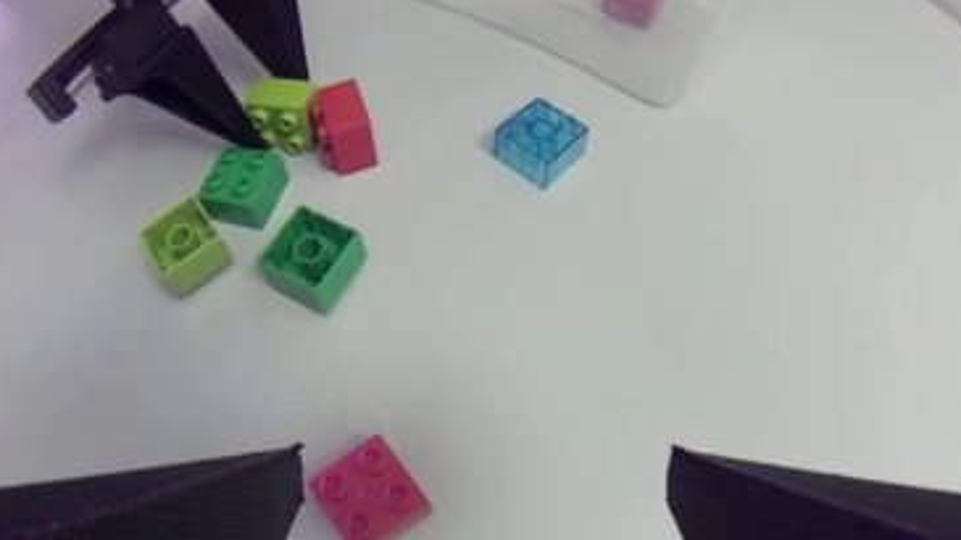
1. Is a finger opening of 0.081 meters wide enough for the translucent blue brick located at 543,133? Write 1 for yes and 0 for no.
1
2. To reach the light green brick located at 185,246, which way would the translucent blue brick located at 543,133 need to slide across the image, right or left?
Left.
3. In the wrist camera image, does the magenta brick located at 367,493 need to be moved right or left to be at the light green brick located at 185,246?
Left.
